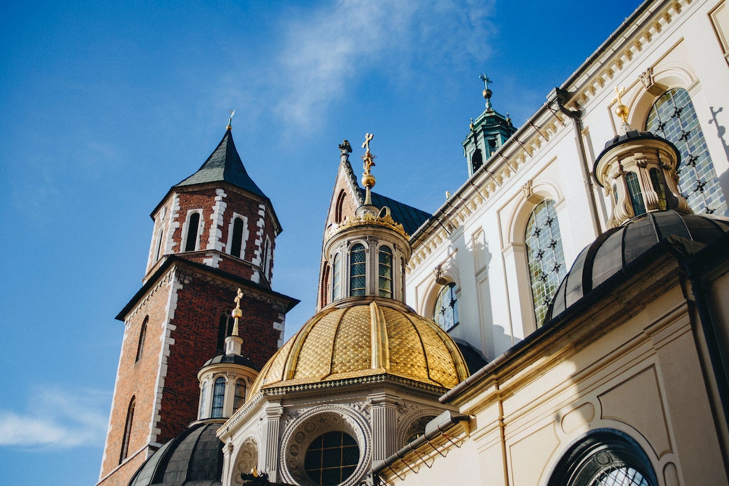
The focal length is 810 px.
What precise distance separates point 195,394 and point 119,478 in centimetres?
310

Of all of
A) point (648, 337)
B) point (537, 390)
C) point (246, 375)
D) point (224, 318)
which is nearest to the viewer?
point (648, 337)

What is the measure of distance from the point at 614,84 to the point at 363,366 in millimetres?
7077

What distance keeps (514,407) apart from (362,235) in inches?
398

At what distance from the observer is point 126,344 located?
1085 inches

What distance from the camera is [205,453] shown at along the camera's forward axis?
18226mm

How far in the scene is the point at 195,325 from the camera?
25450mm

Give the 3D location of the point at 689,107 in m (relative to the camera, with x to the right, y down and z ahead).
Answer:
(5.36, -2.24, 13.26)

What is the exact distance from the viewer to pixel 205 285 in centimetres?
2648

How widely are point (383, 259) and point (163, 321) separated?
960 centimetres

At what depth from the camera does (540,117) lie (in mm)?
16734

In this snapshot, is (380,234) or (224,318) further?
(224,318)

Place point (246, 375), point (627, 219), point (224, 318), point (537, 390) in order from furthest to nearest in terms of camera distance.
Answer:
point (224, 318), point (246, 375), point (627, 219), point (537, 390)

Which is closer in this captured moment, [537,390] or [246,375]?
[537,390]

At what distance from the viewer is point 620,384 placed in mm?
7625

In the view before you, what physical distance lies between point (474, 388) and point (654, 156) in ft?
15.9

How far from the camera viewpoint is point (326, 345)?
1468 centimetres

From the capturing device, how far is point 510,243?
17.0 m

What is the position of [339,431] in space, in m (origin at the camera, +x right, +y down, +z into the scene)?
(-0.43, 3.24, 13.88)

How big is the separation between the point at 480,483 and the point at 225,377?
542 inches

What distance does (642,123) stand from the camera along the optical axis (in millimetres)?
14211

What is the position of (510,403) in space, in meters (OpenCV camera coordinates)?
(1.68, 1.84, 9.24)

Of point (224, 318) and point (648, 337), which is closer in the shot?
point (648, 337)
